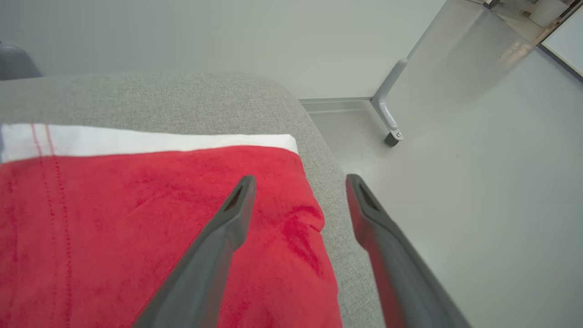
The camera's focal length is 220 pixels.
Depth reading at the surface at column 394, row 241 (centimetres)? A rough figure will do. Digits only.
7
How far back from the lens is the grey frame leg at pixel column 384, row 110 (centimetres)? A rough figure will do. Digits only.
85
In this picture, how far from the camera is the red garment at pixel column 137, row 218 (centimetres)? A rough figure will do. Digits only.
12
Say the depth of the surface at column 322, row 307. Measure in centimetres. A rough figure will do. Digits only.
14
